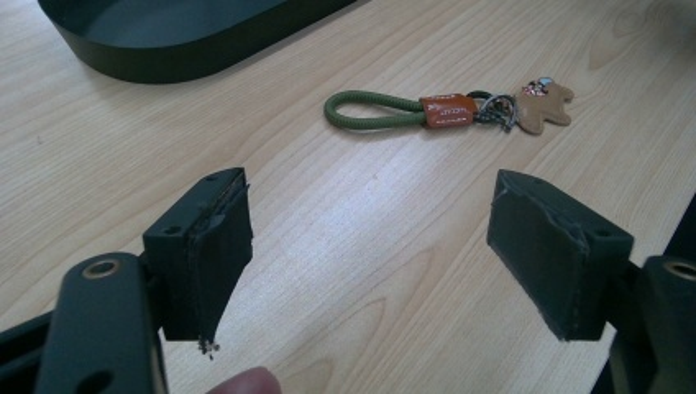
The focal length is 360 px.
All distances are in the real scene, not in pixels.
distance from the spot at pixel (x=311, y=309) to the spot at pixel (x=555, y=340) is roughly 125 millimetres
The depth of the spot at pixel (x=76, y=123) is 219 millimetres.
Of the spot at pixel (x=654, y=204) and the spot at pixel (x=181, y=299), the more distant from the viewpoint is the spot at pixel (x=654, y=204).
